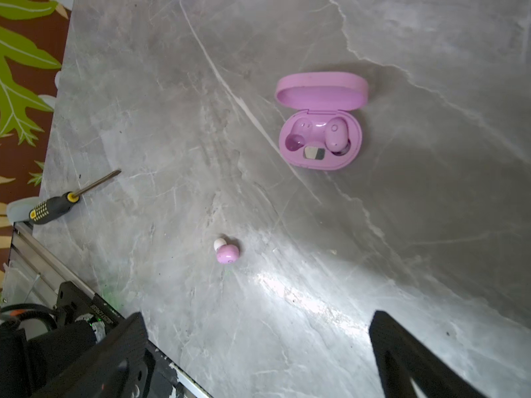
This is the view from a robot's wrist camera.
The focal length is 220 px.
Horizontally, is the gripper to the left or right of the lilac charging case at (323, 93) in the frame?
left
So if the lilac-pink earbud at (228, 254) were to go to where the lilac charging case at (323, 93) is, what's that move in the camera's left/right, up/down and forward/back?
right 0.069 meters / up 0.113 meters / back 0.051 meters
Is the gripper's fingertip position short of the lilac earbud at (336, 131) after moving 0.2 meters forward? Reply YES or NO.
NO
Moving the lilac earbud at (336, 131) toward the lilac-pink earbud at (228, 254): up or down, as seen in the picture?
down
